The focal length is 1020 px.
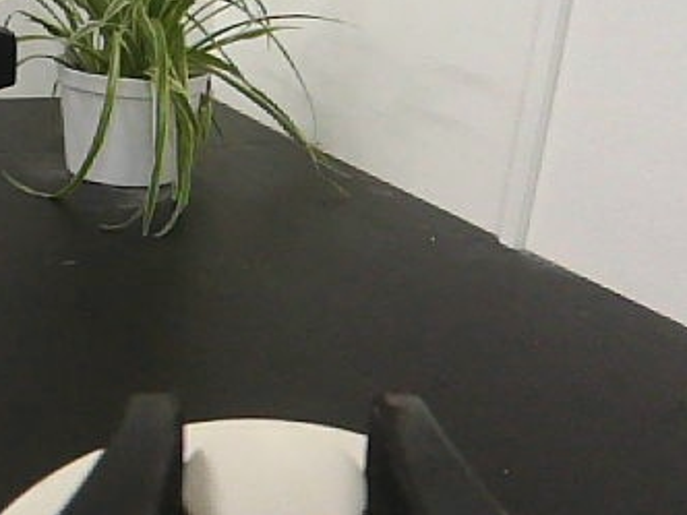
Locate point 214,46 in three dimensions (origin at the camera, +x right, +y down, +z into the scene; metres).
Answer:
(-0.158, -0.258, 1.231)

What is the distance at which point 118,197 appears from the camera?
1.118m

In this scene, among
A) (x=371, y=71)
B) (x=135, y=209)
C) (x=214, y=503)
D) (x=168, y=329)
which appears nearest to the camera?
(x=214, y=503)

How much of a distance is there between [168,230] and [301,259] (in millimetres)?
144

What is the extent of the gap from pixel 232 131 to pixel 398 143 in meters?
0.272

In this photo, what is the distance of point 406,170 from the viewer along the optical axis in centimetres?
129.0

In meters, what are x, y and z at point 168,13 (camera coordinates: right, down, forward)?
(-0.192, -0.269, 1.105)

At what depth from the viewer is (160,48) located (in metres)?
1.056

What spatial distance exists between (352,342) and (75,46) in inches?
20.51

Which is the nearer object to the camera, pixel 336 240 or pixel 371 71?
pixel 336 240

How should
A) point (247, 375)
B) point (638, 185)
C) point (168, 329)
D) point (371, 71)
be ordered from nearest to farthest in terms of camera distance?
1. point (247, 375)
2. point (168, 329)
3. point (638, 185)
4. point (371, 71)

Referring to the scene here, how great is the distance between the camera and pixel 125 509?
9.2 cm

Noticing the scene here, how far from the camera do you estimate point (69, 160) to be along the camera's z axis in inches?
46.25

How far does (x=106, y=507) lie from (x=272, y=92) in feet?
4.767

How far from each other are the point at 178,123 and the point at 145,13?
0.122 meters

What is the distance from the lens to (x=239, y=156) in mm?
1337

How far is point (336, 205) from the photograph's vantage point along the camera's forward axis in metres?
1.186

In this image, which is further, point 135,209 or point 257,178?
point 257,178

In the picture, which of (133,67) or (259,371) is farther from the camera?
(133,67)

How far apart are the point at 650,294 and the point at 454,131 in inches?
12.58

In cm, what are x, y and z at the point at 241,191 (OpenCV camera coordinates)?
(-12.1, -7.8, 119.9)

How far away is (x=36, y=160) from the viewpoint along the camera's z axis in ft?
3.944

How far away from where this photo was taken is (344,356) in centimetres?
82.0
